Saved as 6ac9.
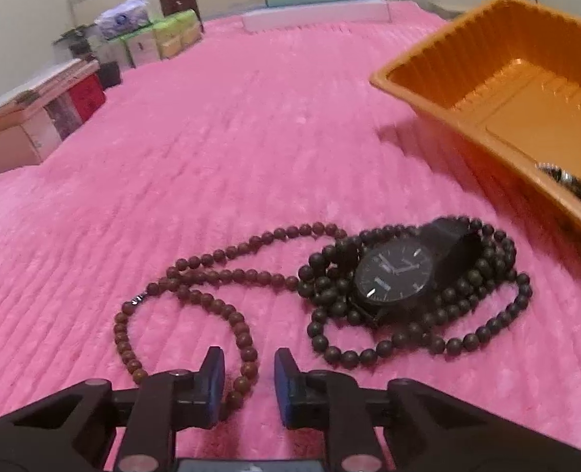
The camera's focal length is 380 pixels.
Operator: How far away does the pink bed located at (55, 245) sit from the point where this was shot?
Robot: 26.6 centimeters
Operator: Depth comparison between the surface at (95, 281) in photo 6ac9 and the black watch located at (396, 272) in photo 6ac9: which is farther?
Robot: the surface at (95, 281) in photo 6ac9
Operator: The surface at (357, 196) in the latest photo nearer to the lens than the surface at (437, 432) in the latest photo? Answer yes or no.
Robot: no
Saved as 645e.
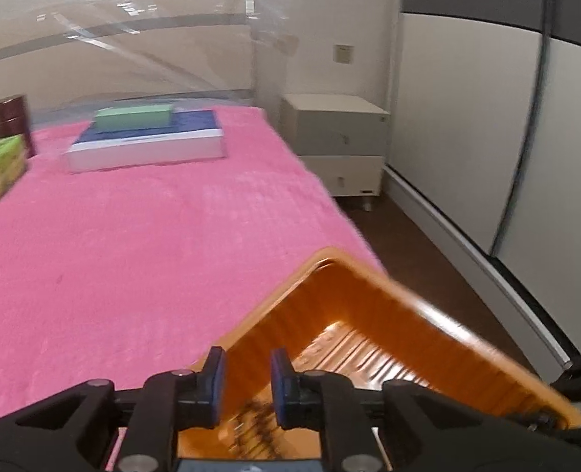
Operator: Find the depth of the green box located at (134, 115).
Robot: 83.8 centimeters
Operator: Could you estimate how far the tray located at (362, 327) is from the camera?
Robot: 32.7 centimeters
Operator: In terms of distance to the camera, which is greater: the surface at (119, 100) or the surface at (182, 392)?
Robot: the surface at (119, 100)
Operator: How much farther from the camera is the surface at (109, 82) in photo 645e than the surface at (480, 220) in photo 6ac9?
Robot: 116.2 centimeters
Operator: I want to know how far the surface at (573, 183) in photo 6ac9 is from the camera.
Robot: 21.6 centimeters
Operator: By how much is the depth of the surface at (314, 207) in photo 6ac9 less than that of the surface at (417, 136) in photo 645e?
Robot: 138.9 centimeters
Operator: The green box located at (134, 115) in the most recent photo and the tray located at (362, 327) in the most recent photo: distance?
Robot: 77.1 centimeters
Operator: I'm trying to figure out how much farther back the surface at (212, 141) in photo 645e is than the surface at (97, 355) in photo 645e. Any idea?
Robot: 46.0 centimeters
